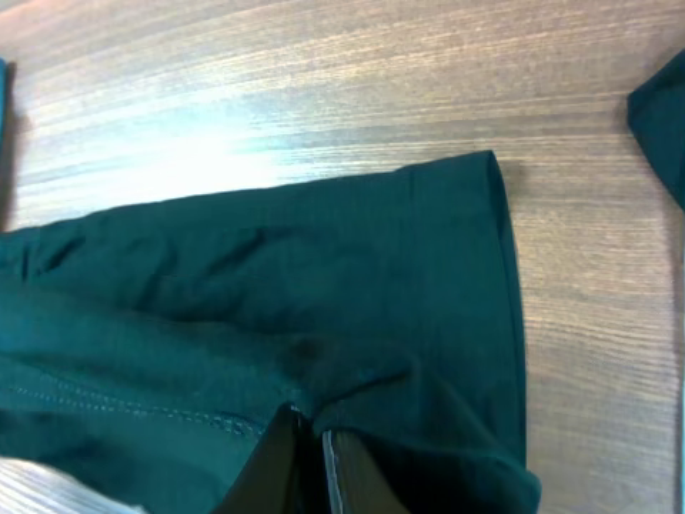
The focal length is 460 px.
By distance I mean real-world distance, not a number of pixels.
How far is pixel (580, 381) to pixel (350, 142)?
They're about 21.4 cm apart.
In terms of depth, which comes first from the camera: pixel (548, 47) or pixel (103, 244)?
Pixel (548, 47) sits closer.
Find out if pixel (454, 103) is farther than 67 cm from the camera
No
